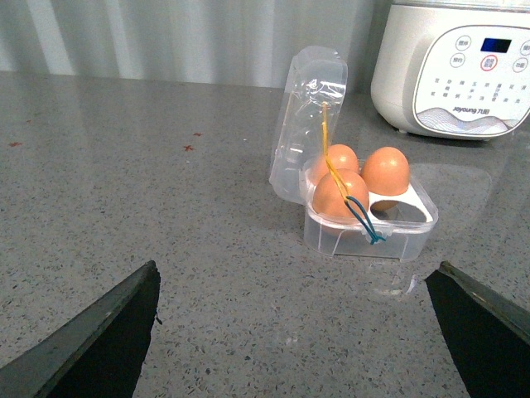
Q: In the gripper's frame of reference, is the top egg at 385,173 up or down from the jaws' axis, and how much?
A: Move the gripper 5.0 cm down.
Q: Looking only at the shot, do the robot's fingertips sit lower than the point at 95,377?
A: No.
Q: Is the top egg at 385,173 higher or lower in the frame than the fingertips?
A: The top egg at 385,173 is higher in the frame.
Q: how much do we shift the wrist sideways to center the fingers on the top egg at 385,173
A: I'd say 9.5 cm right.
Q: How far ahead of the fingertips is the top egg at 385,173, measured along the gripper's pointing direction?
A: Around 18.1 cm to go.
